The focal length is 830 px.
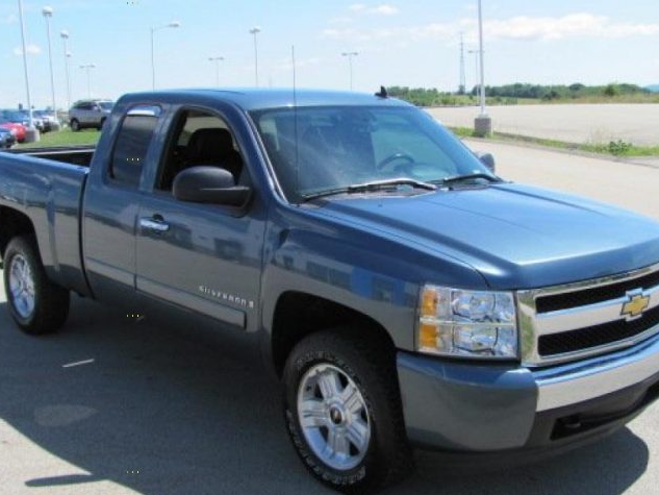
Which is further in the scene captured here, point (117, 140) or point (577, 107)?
point (577, 107)

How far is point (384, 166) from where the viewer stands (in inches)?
185

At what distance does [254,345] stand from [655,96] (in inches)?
2844

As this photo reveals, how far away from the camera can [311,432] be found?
4.02 metres

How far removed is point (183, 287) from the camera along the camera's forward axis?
475 centimetres

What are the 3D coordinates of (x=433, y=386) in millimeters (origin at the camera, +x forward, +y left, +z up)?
(3347, -423, -562)

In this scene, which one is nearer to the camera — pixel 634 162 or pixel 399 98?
pixel 399 98

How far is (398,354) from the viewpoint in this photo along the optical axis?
137 inches

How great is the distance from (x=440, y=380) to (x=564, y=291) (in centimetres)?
65

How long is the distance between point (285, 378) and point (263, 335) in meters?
0.29

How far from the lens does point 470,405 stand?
329 centimetres

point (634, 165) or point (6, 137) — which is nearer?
point (634, 165)

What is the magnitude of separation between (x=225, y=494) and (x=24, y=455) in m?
1.20

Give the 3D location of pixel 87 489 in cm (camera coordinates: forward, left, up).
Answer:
(397, 116, -116)

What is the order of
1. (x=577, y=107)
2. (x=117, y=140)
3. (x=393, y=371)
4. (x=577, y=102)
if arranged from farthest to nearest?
(x=577, y=102), (x=577, y=107), (x=117, y=140), (x=393, y=371)

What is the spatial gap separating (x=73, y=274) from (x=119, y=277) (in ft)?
2.31

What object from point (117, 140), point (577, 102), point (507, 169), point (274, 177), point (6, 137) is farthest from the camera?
point (577, 102)

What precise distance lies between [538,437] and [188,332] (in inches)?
89.3

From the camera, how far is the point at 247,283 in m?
4.31

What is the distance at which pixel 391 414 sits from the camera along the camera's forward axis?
141 inches

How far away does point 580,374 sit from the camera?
3425 millimetres

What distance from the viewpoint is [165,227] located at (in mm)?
4846

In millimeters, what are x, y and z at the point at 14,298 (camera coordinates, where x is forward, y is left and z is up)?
(6769, 2576, -417)
